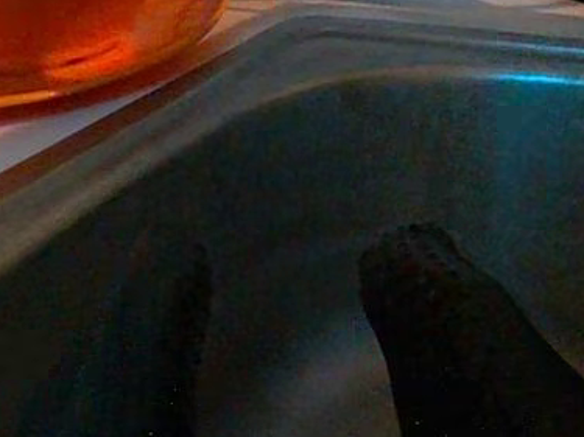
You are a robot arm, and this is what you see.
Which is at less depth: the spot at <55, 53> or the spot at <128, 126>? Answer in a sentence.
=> Of the two, the spot at <55, 53> and the spot at <128, 126>, the one nearest the camera is the spot at <128, 126>.
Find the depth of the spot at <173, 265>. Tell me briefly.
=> The spot at <173, 265> is at a depth of 3.5 in.
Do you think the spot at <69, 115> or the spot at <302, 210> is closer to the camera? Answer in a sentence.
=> Of the two, the spot at <69, 115> and the spot at <302, 210>, the one nearest the camera is the spot at <69, 115>.
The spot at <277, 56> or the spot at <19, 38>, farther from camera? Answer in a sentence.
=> Comparing the spot at <19, 38> and the spot at <277, 56>, the more distant object is the spot at <277, 56>.
